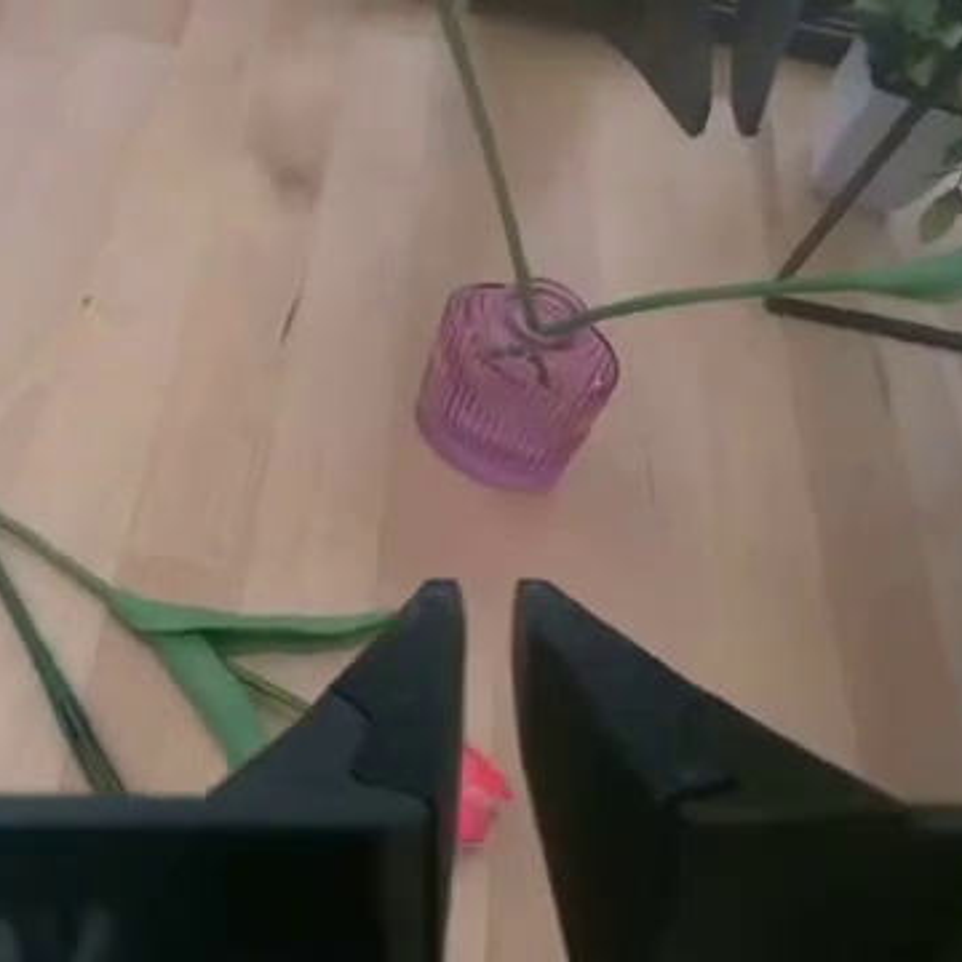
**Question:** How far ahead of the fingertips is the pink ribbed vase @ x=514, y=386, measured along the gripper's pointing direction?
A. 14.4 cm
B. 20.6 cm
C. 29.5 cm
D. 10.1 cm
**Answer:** B

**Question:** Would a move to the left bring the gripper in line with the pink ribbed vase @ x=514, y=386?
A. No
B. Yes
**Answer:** A

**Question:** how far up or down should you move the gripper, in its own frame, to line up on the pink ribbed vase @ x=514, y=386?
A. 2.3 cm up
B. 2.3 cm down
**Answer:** B

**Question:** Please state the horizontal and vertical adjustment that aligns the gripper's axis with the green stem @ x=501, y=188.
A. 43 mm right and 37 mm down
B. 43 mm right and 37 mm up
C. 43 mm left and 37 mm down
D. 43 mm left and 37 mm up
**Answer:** B

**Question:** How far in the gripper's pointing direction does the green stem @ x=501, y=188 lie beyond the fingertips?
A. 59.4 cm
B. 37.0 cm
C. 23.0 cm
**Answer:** B

